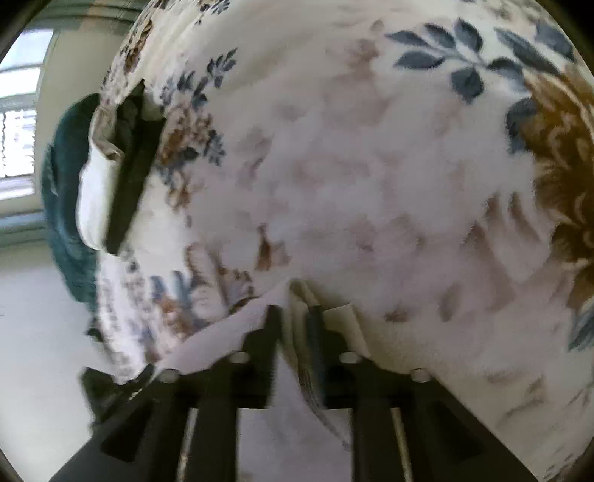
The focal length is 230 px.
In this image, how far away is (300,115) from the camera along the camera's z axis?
0.14 metres

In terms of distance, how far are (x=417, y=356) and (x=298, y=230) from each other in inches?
4.27

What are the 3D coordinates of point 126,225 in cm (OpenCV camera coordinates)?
(-31.6, -3.4, 35.2)

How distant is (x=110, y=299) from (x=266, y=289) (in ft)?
2.30

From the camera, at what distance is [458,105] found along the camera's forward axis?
0.291ft

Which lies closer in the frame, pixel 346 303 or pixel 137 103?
pixel 346 303

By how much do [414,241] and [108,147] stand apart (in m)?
0.41

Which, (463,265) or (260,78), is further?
(260,78)

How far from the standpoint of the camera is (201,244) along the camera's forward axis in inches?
8.46

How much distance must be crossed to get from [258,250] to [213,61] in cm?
22.1

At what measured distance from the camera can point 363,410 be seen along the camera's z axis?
5.1cm

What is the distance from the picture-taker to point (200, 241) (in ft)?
0.71

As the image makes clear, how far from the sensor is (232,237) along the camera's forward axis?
0.19 metres

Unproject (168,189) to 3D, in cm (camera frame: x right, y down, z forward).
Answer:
(-15.7, -6.5, 25.3)

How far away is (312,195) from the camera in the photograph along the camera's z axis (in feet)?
0.47

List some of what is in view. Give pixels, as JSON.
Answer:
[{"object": "dark teal cloth", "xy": [64, 192]}, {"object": "bright window", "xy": [15, 121]}]

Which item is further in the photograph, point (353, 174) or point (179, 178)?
point (179, 178)

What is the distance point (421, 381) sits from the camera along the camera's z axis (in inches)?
2.38
